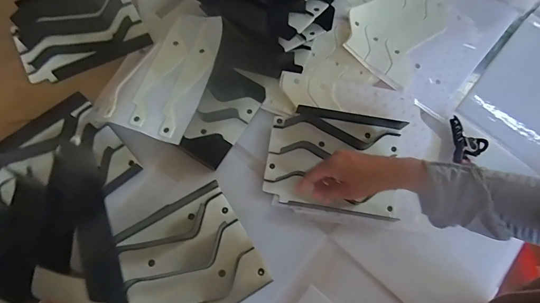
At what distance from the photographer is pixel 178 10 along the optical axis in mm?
783

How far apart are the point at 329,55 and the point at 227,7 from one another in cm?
23.8

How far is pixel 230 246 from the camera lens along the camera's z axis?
56.8cm

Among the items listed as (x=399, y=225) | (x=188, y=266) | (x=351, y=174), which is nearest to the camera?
(x=351, y=174)

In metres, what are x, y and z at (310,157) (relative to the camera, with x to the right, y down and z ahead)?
(0.080, 0.012, 0.674)

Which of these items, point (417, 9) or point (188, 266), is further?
point (417, 9)

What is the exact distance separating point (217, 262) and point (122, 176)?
25.0cm

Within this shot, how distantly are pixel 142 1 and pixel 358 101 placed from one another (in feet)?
1.759

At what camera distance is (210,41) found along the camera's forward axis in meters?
0.678

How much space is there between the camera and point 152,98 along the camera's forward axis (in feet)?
2.115

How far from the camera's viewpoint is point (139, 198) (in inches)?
25.37

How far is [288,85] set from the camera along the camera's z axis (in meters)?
0.703

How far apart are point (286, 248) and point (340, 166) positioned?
0.836ft

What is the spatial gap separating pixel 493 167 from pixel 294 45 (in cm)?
48.0

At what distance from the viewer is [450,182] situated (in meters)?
0.409

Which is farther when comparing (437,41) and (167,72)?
(437,41)

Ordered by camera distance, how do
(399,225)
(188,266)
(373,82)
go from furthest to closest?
(373,82)
(399,225)
(188,266)

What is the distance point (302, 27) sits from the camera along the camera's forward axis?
0.628 m

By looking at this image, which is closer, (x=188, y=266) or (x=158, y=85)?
(x=188, y=266)

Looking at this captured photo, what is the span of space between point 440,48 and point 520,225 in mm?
496

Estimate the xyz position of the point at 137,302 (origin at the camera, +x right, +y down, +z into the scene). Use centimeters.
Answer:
(-20.3, 23.1, 52.6)

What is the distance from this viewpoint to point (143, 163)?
0.661 meters

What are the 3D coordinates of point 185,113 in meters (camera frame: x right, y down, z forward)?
(-0.156, -0.070, 0.635)
